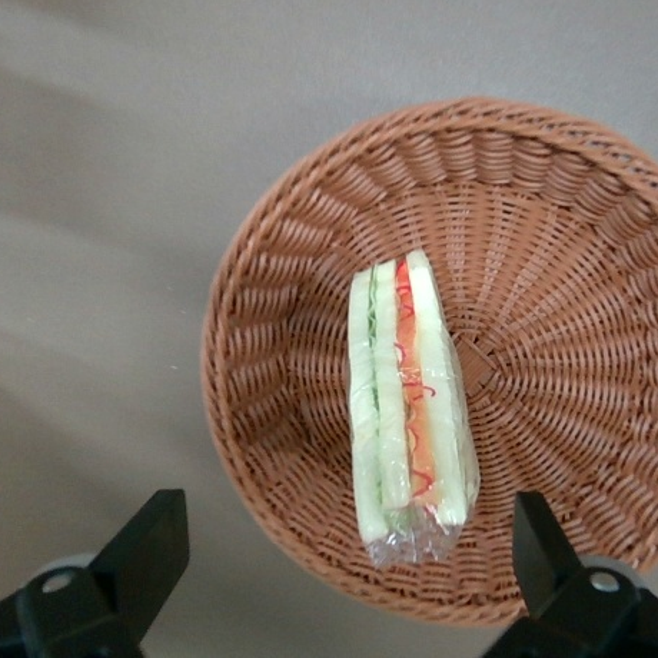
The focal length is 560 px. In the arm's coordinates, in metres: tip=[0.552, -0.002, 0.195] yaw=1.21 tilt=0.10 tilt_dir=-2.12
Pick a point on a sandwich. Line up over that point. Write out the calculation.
Sandwich: pixel (409, 406)
Where the gripper would land: (389, 402)
Offset right in the image ≈ 0.009 m
Offset up in the image ≈ -0.002 m
Image right, in the arm's axes = (cos(yaw), sin(yaw)) = (cos(1.21), sin(1.21)) = (0.353, 0.936)
Image up, in the arm's axes = (-sin(yaw), cos(yaw)) = (-0.936, 0.353)
Move = offset right * image right + offset up * image up = 0.009 * (0.353, 0.936) + (-0.002) * (-0.936, 0.353) = (0.005, 0.008) m
Goal = tip + move = (0.552, -0.002) + (0.005, 0.008) = (0.557, 0.006) m
Distance to move = sqrt(0.005^2 + 0.008^2) = 0.009 m
Lined up before moving (within 0.02 m)? 0.009 < 0.02, so yes
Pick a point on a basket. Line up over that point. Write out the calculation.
Basket: pixel (620, 329)
Where the gripper would land: (389, 402)
Offset right in the image ≈ 0.128 m
Offset up in the image ≈ 0.023 m
Image right, in the arm's axes = (cos(yaw), sin(yaw)) = (cos(1.21), sin(1.21)) = (0.353, 0.936)
Image up, in the arm's axes = (-sin(yaw), cos(yaw)) = (-0.936, 0.353)
Move = offset right * image right + offset up * image up = 0.128 * (0.353, 0.936) + 0.023 * (-0.936, 0.353) = (0.024, 0.128) m
Goal = tip + move = (0.552, -0.002) + (0.024, 0.128) = (0.576, 0.126) m
Distance to move = sqrt(0.024^2 + 0.128^2) = 0.130 m
Lined up before moving (within 0.02 m)? 0.130 >= 0.02, so no
